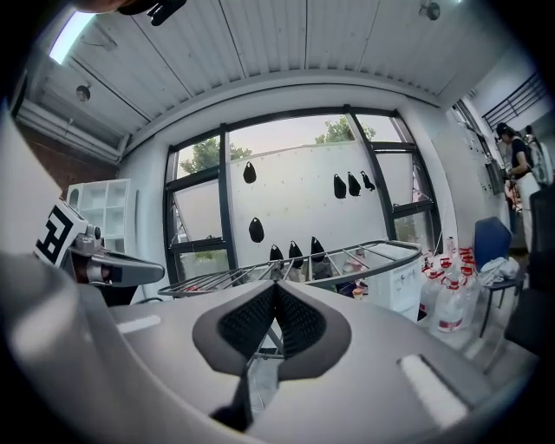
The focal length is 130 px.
- Quick one: depth of point 369,179?
- 1.26 metres
- Distance between point 251,276 and point 244,196 please
- 0.86 metres
- How far would I have to move to get from point 369,179 to point 184,112 in a straight line?
- 2.35 metres
- What depth does the camera see point 184,112 at?
- 1.15 metres
- Find the distance between point 244,196 and the camera.
- 1.38 metres
- Estimate the camera's range to point 251,276.
- 1.30 metres
- Depth of point 298,277 from the viewer?
- 1.23 metres
